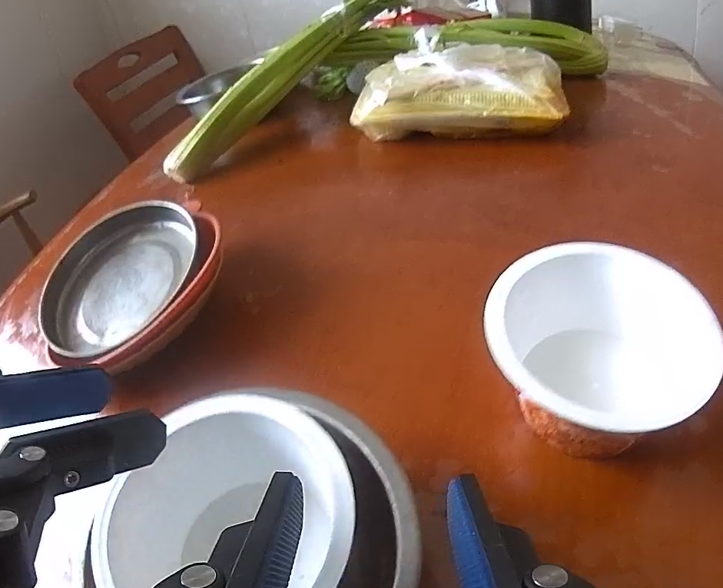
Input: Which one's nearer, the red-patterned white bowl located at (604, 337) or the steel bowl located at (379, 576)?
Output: The steel bowl.
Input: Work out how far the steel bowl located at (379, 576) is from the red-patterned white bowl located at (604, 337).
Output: 17.0 cm.
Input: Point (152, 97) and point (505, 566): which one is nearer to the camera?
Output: Point (505, 566).
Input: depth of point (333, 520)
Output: 14.0 cm.
